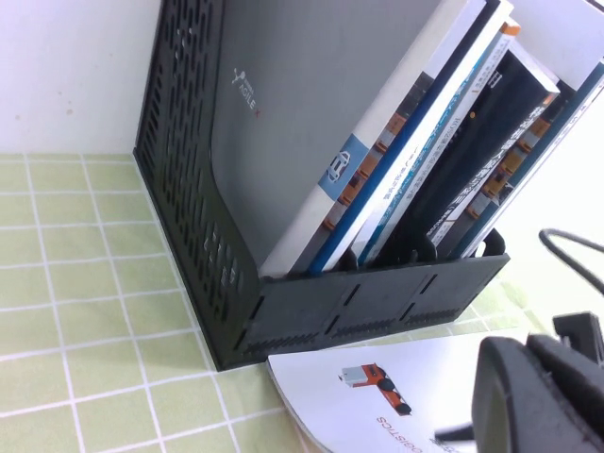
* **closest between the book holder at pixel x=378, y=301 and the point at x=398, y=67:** point at x=398, y=67
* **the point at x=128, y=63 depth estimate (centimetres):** 53.5
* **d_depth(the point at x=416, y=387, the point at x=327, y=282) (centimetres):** 9.5
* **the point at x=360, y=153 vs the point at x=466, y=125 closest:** point at x=360, y=153
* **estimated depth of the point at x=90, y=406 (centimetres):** 39.3
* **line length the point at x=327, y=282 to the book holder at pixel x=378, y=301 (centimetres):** 7.5
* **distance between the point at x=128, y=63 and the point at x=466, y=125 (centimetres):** 31.2
